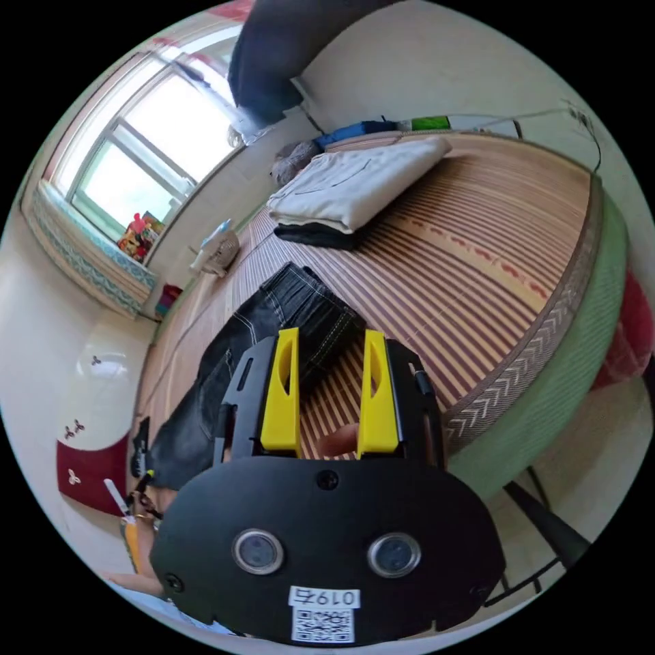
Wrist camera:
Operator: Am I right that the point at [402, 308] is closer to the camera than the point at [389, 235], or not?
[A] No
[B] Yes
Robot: [B] Yes
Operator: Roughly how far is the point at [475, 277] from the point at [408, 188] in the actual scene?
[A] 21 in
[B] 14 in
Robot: [B] 14 in
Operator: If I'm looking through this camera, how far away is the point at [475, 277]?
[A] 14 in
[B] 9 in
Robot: [B] 9 in
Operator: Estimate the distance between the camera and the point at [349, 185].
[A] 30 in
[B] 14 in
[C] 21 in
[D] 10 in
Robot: [B] 14 in
